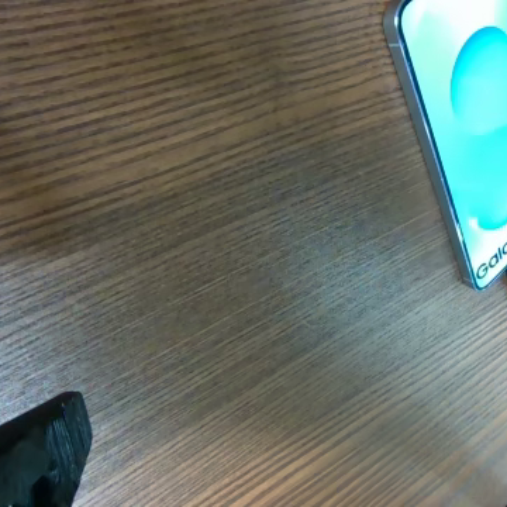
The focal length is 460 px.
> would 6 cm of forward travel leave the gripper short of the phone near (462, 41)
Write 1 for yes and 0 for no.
1
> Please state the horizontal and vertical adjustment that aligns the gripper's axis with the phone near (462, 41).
Move the gripper 56 mm right and 69 mm up.
